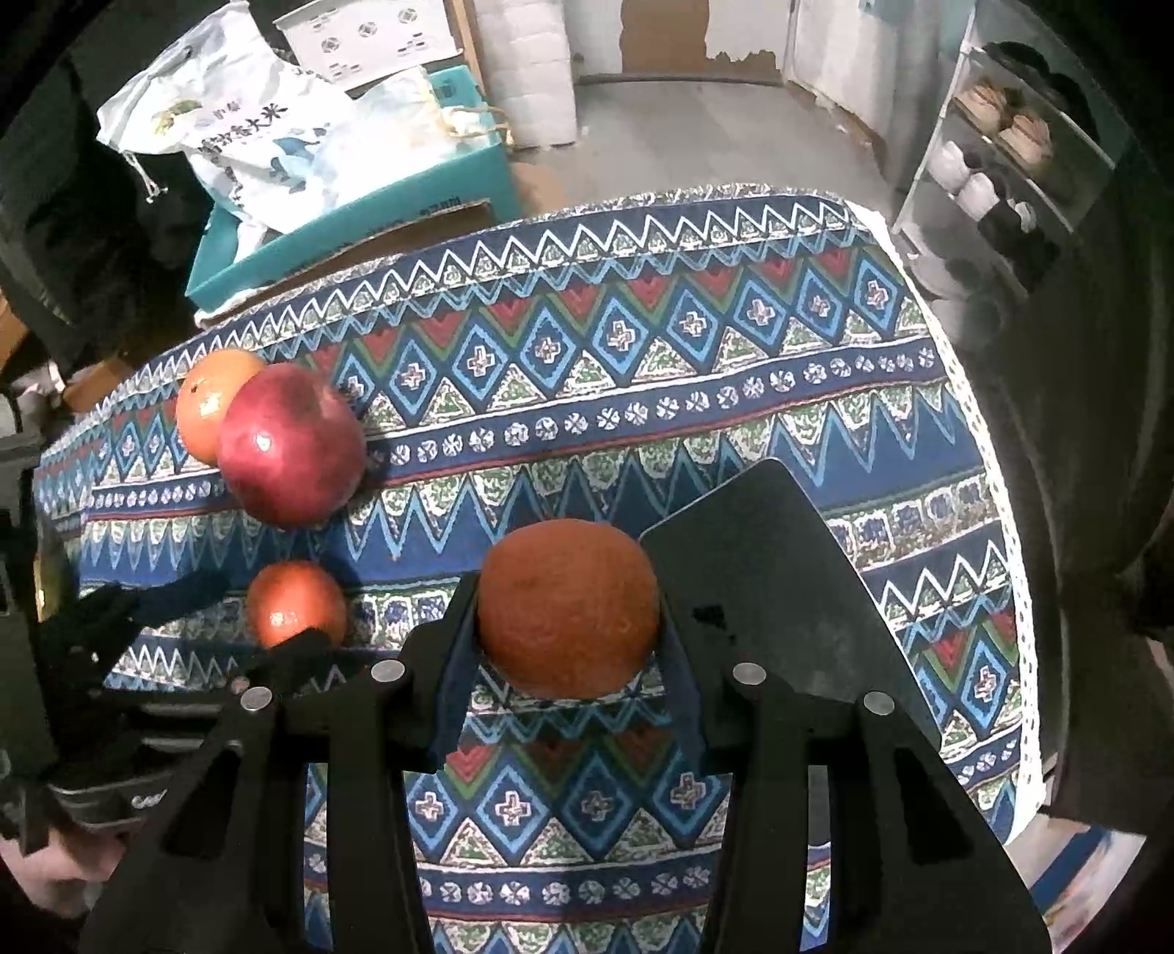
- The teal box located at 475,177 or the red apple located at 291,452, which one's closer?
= red apple
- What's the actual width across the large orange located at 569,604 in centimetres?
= 4.1
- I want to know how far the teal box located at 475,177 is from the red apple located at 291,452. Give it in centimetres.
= 30.9
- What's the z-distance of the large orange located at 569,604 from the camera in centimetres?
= 9.0
